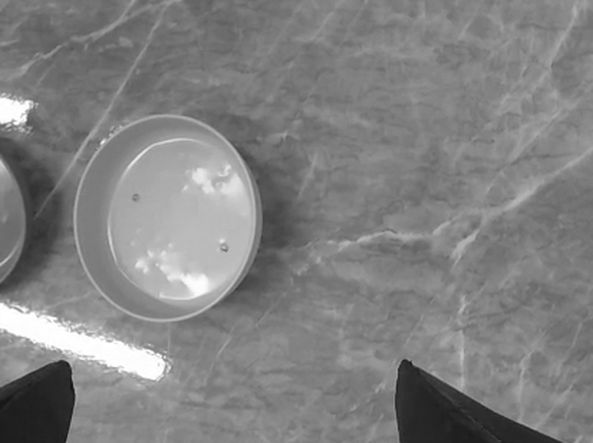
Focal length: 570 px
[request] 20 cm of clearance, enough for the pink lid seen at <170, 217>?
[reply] Yes.
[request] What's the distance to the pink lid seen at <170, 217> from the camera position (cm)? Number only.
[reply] 32.9
